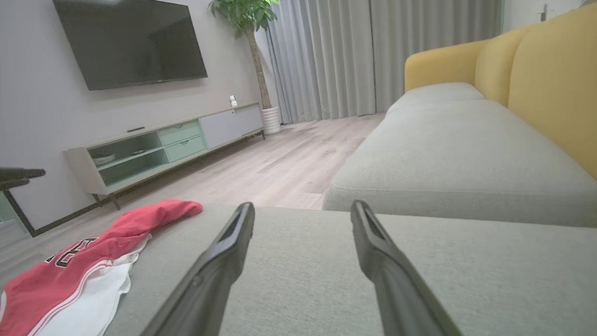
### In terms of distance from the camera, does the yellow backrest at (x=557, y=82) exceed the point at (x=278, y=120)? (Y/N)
N

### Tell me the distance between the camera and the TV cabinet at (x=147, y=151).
About 202 cm

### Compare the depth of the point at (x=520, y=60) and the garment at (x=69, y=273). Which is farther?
The point at (x=520, y=60)

